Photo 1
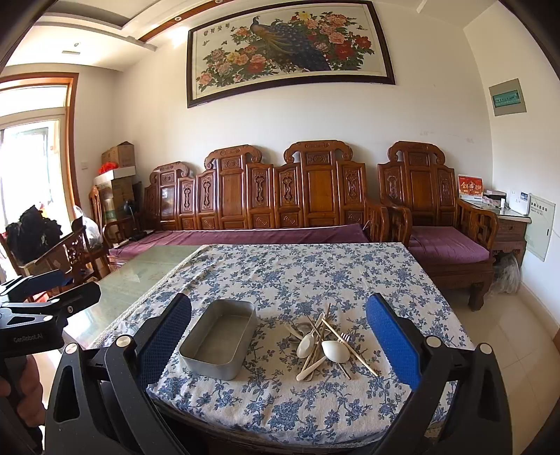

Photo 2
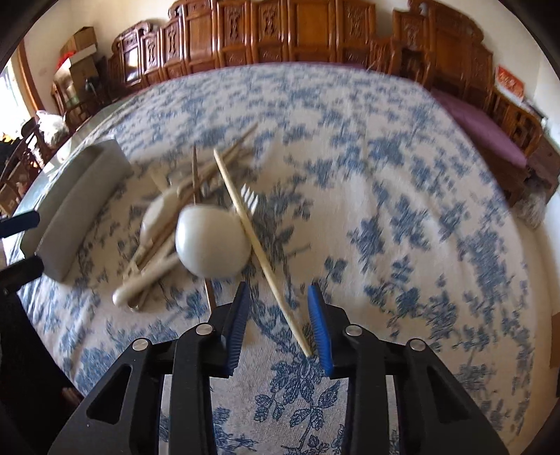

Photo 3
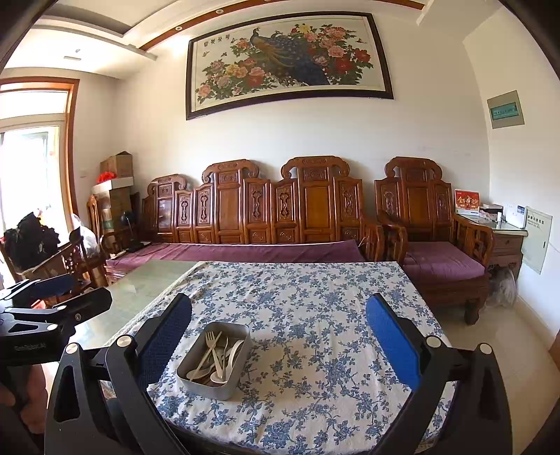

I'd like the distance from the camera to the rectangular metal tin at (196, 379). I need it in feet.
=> 1.2 ft, roughly.
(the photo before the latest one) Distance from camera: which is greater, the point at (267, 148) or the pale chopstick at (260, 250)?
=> The point at (267, 148) is the farther one.
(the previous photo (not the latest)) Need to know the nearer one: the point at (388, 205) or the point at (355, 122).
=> Closer: the point at (388, 205)
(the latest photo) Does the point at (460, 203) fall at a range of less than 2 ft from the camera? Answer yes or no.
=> no
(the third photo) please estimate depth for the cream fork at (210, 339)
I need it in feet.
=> That's 1.6 ft.
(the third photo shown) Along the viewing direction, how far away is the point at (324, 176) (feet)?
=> It's 5.1 ft away.
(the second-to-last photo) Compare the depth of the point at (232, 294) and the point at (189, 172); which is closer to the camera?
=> The point at (232, 294) is the nearer one.
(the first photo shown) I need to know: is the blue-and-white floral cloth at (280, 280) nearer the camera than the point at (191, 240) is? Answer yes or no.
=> yes
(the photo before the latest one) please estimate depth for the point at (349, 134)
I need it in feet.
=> It's about 0.8 ft away.
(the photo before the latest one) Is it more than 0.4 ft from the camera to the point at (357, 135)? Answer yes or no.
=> yes
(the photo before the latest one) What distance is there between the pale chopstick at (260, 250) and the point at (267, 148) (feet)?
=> 0.5 ft
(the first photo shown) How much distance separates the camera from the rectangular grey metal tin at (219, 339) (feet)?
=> Approximately 1.5 ft.
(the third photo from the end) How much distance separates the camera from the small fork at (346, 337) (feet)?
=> The depth is 1.4 ft.
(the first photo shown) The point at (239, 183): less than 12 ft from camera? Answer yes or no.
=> yes
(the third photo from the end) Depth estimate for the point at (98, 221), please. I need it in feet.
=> Maybe 5.2 ft.
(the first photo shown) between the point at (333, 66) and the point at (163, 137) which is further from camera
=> The point at (163, 137) is further.
